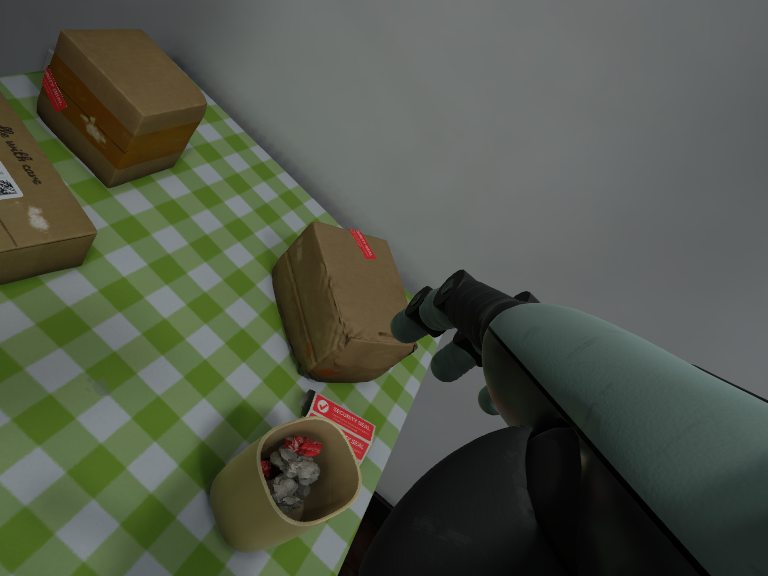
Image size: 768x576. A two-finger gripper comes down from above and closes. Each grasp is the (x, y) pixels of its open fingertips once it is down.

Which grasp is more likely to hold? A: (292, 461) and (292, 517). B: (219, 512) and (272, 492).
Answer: B

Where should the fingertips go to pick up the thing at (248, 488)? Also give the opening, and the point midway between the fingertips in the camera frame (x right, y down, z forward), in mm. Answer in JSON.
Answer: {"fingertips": [[257, 435], [301, 540]], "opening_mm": 90, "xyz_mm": [-86, 161, 425]}

